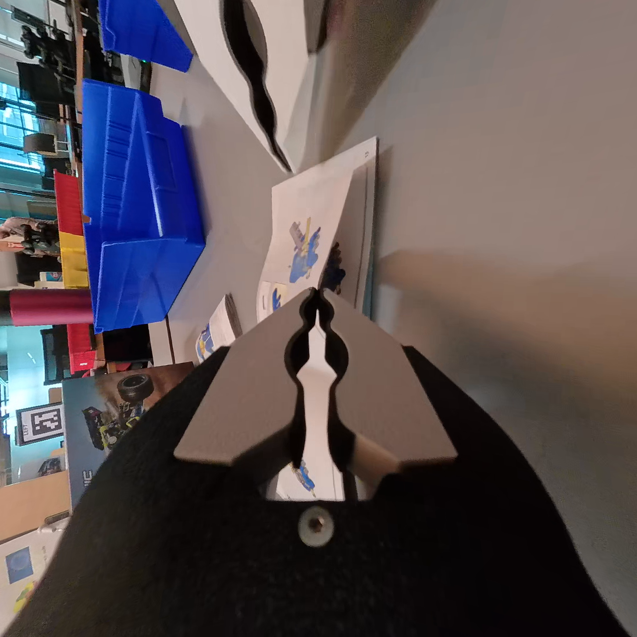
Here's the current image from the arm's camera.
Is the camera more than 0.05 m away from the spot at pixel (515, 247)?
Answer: Yes.
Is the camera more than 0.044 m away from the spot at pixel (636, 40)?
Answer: Yes.
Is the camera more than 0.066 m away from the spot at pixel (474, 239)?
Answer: Yes.
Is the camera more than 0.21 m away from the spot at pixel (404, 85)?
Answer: No.
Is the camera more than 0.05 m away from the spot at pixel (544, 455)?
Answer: Yes.
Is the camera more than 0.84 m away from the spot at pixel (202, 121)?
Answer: No.
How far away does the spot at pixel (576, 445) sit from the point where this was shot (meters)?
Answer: About 0.101 m.
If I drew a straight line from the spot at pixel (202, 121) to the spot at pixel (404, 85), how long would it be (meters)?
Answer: About 0.288 m.
